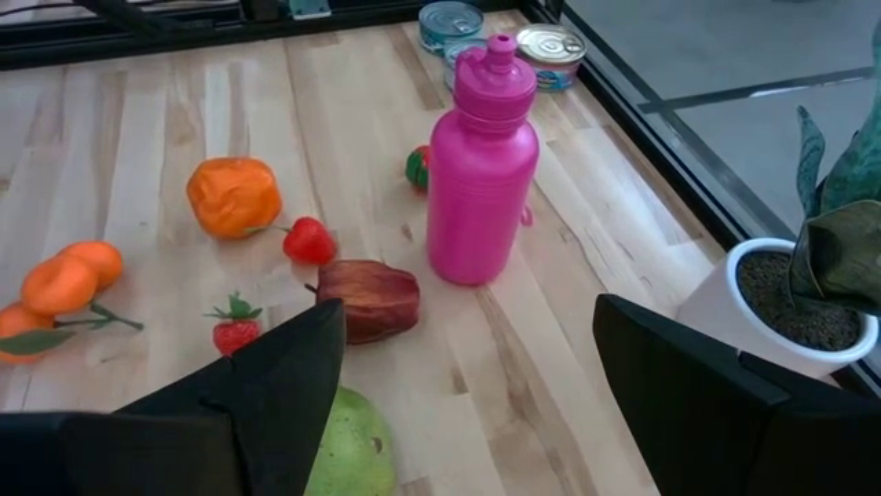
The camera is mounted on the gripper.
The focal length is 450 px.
### Which edge of the image, left or right, should be trimmed inward to remove the bottle seen at 485,139 while keeping the orange pepper-like fruit seen at 234,194?
right

### A robot reported the green pear as the more distant object compared with the orange pepper-like fruit seen at 234,194. Was that report accurate?
no

### If this image were projected onto a thin translucent screen, which side of the orange pepper-like fruit seen at 234,194 would the bottle seen at 485,139 seem to be on, right or left, to someone standing behind the screen?
left

### If the green pear were perfectly sharp in this shot, would any blur on the orange pepper-like fruit seen at 234,194 come from it being in front of the focus or behind the focus?
behind the focus

### Which of the green pear or the orange pepper-like fruit seen at 234,194 leaves more empty space between itself and the top of the image?
the green pear

